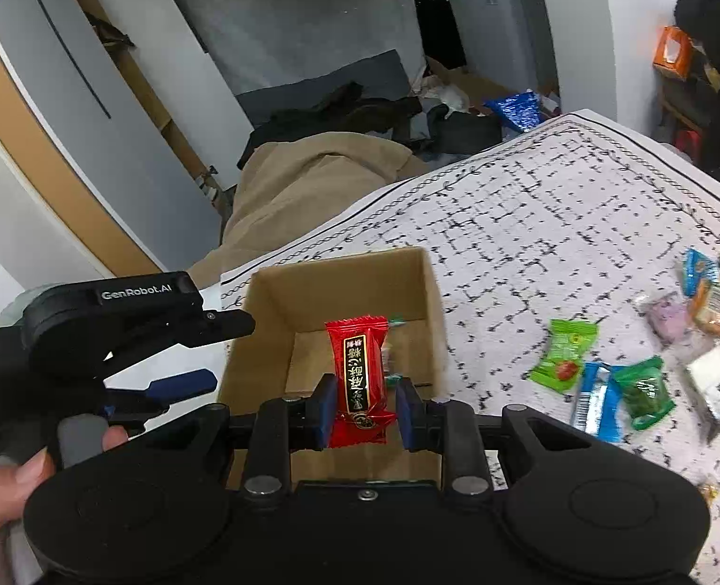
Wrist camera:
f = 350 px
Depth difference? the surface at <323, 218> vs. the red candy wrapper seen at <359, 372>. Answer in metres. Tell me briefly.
0.460 meters behind.
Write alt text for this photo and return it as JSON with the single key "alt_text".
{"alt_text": "A black gripper holds a red-wrapped snack over an open cardboard box on a patterned tablecloth, with other colorful wrapped snacks to the right."}
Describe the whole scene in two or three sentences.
A black gripper holds a small red packet above an open cardboard box on a table covered with a white and black patterned cloth. Several wrapped snacks in green, blue and other colors lie on the right side of the table. Behind it are a tan blanket, dark clothing and some clutter, and a second black device labeled GenRobot.AI is on the left near a person's fingers.
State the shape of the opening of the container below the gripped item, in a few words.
Roughly rectangular
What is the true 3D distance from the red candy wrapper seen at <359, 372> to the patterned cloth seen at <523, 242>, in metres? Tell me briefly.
Close to 0.291 meters.
